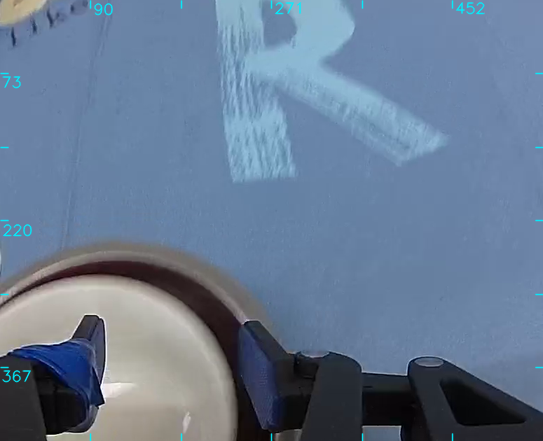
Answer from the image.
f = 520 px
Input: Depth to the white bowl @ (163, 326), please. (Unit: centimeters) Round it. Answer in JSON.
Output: {"result_cm": 15}
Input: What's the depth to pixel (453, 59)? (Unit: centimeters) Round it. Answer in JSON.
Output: {"result_cm": 30}
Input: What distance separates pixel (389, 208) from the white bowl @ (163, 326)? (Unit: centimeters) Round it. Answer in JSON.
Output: {"result_cm": 14}
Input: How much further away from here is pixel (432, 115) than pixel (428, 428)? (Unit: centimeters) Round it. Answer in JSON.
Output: {"result_cm": 21}
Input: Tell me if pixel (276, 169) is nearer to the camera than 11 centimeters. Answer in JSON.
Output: {"result": false}
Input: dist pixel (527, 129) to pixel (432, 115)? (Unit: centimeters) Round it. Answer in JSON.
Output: {"result_cm": 6}
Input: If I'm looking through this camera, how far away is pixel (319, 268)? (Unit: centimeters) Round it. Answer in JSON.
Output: {"result_cm": 24}
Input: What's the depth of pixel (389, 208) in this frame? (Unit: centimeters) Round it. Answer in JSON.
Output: {"result_cm": 25}
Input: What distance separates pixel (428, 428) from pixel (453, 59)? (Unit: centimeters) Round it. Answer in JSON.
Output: {"result_cm": 28}
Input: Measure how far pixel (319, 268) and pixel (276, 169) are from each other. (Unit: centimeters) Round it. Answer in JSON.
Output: {"result_cm": 6}
